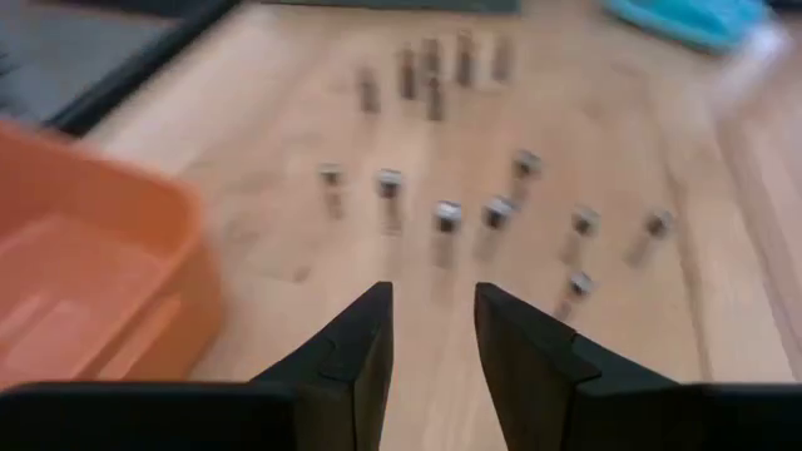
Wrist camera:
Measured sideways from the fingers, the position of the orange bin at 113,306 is 19.1 centimetres to the left.
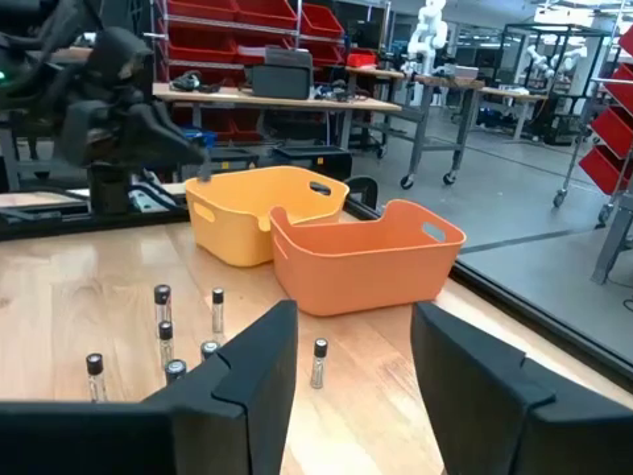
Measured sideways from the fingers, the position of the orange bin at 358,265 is 3.0 centimetres to the right.
